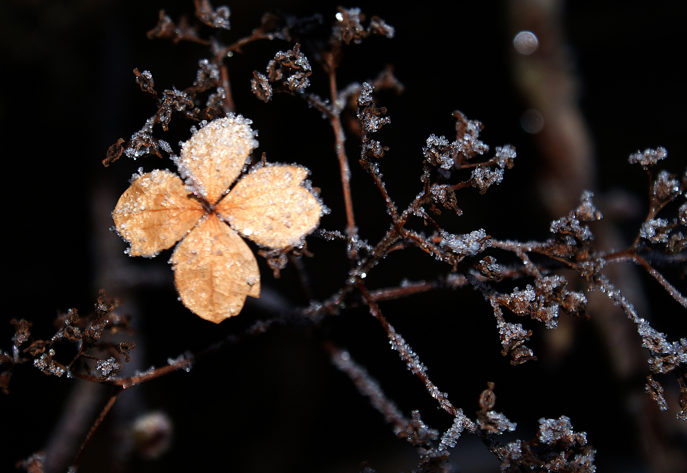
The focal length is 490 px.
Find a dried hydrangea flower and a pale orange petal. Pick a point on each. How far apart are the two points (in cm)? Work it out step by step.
Dried hydrangea flower: at (211, 213), depth ≈ 6.9 cm
Pale orange petal: at (215, 270), depth ≈ 6.9 cm
Gap across the image ≈ 0.8 cm
Depth gap = 6.9 - 6.9 = 0.0 cm
Total distance = sqrt(gap across the image^2 + depth gap^2) = sqrt(0.8^2 + 0.0^2) = 0.8 cm
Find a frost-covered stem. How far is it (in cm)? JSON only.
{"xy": [341, 149], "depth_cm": 8.0}
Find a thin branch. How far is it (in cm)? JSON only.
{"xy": [406, 352], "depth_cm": 7.1}
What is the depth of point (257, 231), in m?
0.07
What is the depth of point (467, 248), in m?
0.07
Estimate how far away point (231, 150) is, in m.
0.07
